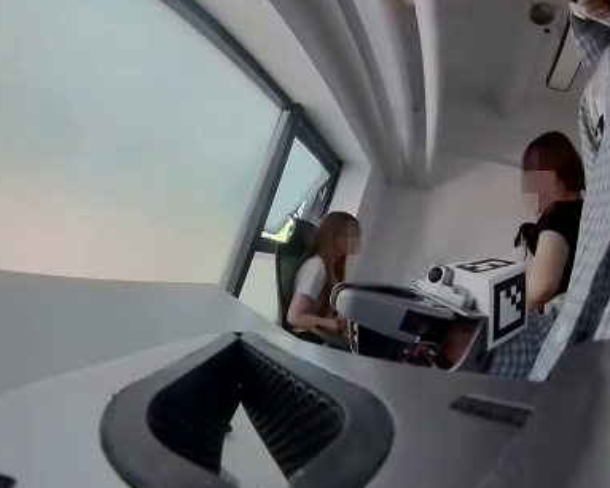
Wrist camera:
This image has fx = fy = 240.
For the spot at pixel (x=266, y=163) versus the spot at pixel (x=402, y=255), the deeper object is the spot at pixel (x=402, y=255).
Going straight from the spot at pixel (x=435, y=289) to the spot at pixel (x=410, y=297) covers 3 cm.
The spot at pixel (x=61, y=123) lies at roughly 42 cm from the camera.
The spot at pixel (x=435, y=289) lies at roughly 26 cm from the camera.
